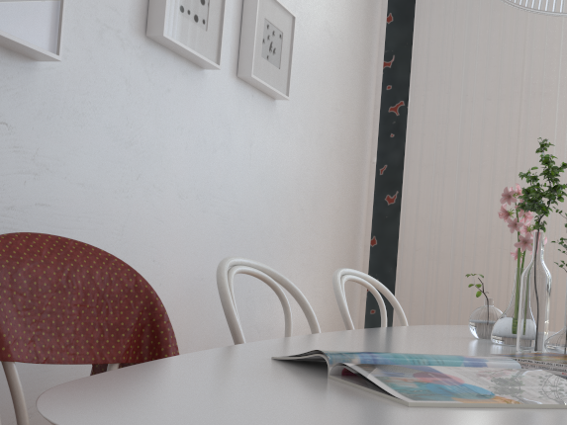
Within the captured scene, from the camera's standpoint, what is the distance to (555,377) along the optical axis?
1010mm

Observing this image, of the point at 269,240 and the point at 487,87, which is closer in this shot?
the point at 269,240

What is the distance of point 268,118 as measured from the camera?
277cm

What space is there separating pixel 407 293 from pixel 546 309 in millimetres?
2105

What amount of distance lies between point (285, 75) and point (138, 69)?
819 millimetres

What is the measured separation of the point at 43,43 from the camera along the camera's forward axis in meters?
1.63

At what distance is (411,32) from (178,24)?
201 cm

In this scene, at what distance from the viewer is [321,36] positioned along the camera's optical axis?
3205mm

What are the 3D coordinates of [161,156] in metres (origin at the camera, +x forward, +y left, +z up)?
(2.15, 0.29, 0.13)

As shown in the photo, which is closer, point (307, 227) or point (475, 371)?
point (475, 371)

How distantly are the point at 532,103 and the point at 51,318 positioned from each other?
8.82 feet

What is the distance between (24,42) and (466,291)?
247 centimetres

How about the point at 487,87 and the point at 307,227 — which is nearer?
the point at 307,227

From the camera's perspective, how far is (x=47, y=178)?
1.73 m

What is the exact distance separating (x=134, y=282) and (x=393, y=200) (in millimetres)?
2463

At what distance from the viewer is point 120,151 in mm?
1975

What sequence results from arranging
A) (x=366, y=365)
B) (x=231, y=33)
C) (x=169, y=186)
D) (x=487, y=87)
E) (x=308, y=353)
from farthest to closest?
(x=487, y=87) → (x=231, y=33) → (x=169, y=186) → (x=308, y=353) → (x=366, y=365)

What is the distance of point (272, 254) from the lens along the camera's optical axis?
112 inches

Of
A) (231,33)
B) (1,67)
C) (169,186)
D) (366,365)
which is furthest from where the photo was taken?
(231,33)

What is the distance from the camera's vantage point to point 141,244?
207 cm

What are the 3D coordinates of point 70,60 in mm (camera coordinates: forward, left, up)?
(1792, 421, 300)

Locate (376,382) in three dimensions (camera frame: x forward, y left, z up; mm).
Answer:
(886, -95, -175)

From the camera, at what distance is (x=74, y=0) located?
180 cm
